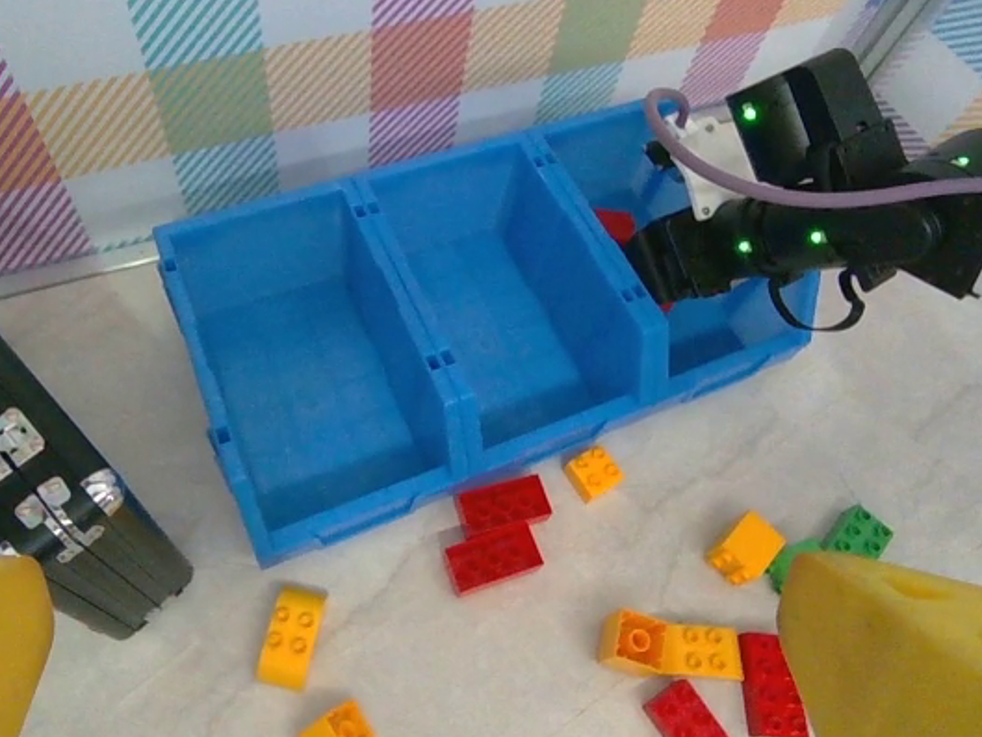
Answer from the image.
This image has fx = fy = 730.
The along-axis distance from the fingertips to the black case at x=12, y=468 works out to 0.193 meters.
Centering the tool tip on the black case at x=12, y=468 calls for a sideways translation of 0.176 meters left.
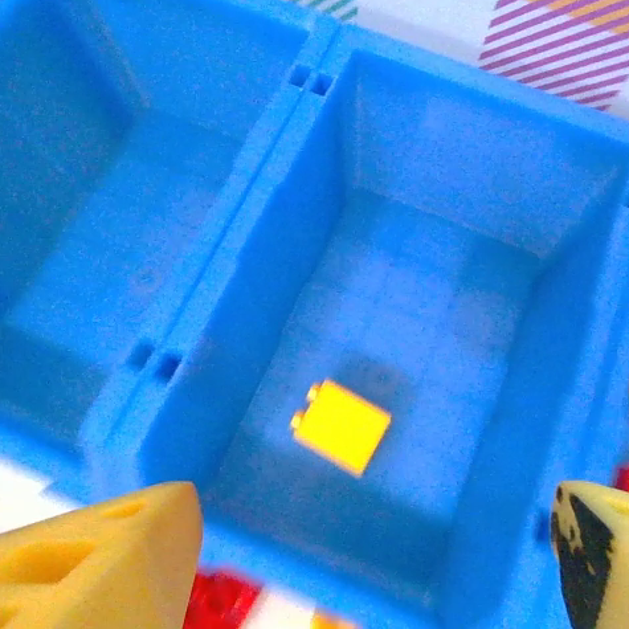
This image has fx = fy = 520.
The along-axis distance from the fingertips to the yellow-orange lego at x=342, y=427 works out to 0.136 meters.
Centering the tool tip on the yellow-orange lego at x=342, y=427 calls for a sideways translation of 0.014 meters left.
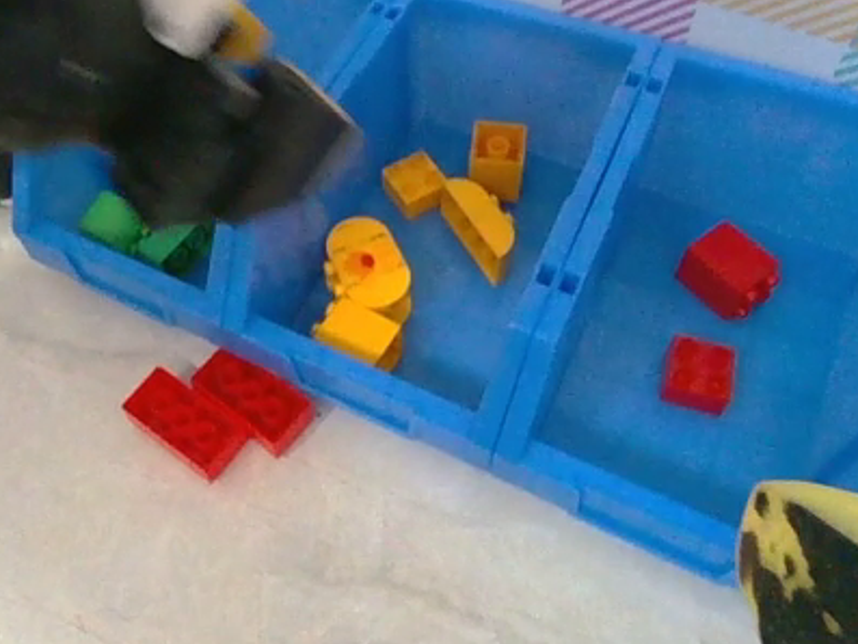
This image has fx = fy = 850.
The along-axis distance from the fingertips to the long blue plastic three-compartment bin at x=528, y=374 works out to 0.234 meters.
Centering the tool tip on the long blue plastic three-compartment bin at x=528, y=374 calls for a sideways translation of 0.095 meters right.
